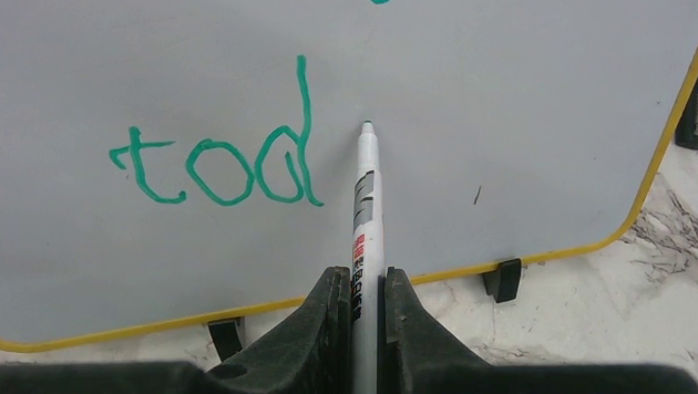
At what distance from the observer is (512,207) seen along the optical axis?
0.239 m

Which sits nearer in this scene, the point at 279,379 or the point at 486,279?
the point at 279,379

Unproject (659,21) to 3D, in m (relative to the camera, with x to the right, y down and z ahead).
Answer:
(0.126, -0.071, 0.186)

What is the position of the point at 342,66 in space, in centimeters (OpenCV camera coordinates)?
(-0.2, -4.8, 18.2)

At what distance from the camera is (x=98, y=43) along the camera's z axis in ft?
0.545

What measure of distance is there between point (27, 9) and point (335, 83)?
0.324ft

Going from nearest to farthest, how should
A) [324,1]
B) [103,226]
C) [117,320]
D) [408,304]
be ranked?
[408,304] → [324,1] → [103,226] → [117,320]

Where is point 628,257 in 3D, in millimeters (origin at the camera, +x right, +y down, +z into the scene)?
(190, 41, 308)

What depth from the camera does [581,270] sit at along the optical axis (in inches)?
11.91

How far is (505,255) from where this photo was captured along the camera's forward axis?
0.260m

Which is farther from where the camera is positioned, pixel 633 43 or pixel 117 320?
pixel 117 320

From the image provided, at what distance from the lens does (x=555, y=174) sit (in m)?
0.229

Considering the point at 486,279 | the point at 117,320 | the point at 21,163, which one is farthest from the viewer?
the point at 486,279

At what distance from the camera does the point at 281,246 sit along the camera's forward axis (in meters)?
0.232

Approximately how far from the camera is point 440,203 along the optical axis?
0.230 meters

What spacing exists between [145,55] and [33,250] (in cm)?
10.5

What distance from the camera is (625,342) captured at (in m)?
0.292

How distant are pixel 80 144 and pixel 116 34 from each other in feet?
0.154

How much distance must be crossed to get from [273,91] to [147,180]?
2.55 inches

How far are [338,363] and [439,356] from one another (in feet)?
0.091

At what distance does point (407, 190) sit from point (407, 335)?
0.139m

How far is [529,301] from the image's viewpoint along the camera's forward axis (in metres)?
0.294

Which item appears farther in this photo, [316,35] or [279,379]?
[316,35]
